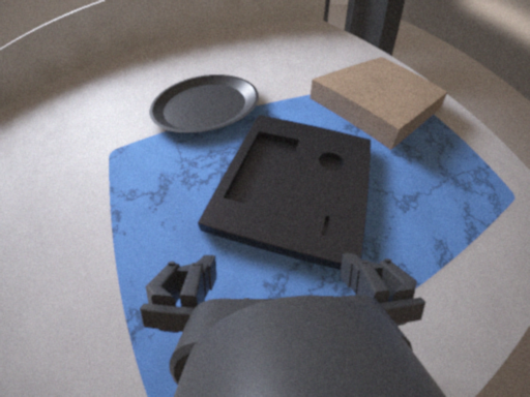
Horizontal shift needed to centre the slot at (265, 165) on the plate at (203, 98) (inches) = 6.8
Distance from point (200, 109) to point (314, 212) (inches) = 9.4
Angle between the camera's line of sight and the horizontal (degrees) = 52
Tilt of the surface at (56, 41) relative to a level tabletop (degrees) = 90
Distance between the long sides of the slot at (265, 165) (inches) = 2.0
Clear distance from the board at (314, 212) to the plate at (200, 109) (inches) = 0.5
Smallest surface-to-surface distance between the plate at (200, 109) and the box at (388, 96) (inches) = 3.2
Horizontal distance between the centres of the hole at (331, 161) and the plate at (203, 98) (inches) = 8.5
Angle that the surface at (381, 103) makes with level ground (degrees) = 0
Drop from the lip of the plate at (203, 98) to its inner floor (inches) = 0.4
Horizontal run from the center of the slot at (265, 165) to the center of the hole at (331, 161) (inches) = 2.9
